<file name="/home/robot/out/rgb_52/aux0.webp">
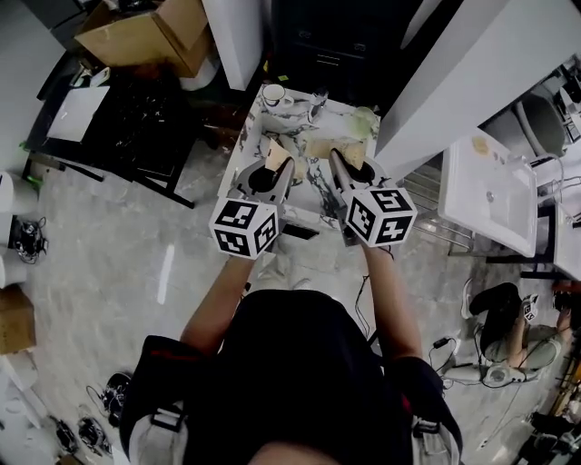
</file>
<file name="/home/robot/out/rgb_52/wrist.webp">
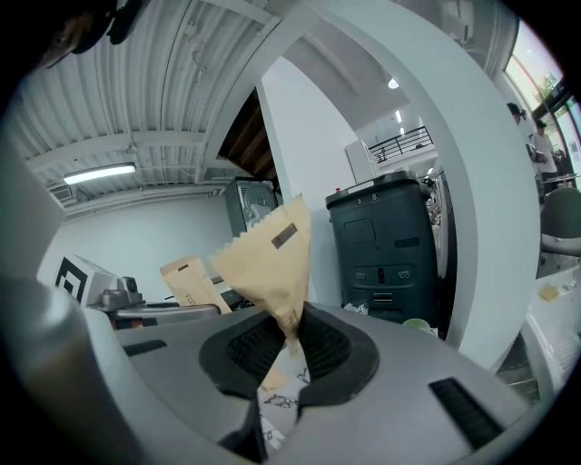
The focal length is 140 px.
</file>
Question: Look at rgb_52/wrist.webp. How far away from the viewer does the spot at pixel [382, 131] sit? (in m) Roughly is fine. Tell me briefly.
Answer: Roughly 4.0 m from the viewpoint.

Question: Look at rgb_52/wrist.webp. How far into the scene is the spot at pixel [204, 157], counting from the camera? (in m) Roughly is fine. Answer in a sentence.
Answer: The spot at pixel [204, 157] sits about 1.8 m away.

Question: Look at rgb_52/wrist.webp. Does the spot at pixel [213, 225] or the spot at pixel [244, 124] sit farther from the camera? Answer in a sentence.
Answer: The spot at pixel [213, 225] is more distant.

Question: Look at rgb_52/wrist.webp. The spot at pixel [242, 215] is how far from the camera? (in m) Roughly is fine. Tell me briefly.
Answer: Estimated at 1.6 m.

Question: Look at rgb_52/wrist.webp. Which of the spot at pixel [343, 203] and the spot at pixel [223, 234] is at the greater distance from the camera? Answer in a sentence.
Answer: It would be the spot at pixel [223, 234].

